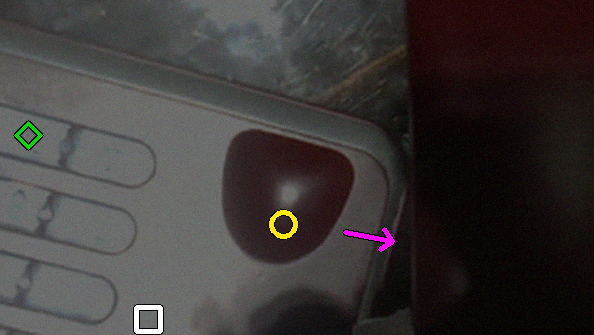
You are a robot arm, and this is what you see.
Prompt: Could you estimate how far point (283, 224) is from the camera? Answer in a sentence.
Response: The camera sees point (283, 224) at a depth of 26.0 cm.

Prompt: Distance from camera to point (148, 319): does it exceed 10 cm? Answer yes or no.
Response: Yes.

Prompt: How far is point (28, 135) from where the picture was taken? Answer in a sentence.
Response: From where the picture was taken, point (28, 135) is about 25.9 cm away.

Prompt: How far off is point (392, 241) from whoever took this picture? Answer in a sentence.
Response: The range from the camera to point (392, 241) is 26.5 cm.

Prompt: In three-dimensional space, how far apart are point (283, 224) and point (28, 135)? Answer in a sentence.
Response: Point (283, 224) and point (28, 135) sit about 7.2 cm from each other.

